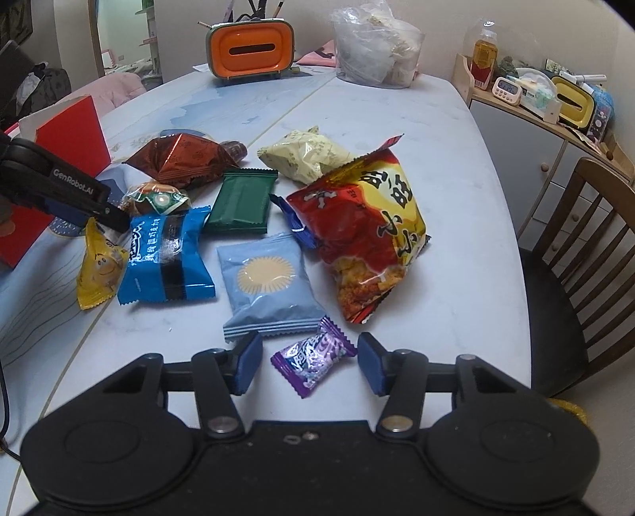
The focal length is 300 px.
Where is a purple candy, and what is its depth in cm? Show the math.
Location: (314, 357)
Endpoints: (286, 379), (341, 331)
Apparent size = √((341 − 286)² + (379 − 331)²) = 73 px
True size ≈ 4.0 cm
Distance = focal length × true size ÷ apparent size = 300 × 4.0 ÷ 73 = 16.4 cm
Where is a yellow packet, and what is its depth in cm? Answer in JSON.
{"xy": [99, 266], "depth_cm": 16.6}
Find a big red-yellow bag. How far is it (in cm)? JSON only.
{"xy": [365, 238], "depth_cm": 15.9}
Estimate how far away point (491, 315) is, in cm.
17.9
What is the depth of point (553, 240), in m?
0.638
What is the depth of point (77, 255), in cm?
20.9
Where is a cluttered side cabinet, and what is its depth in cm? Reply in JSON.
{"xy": [517, 144], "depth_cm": 56.1}
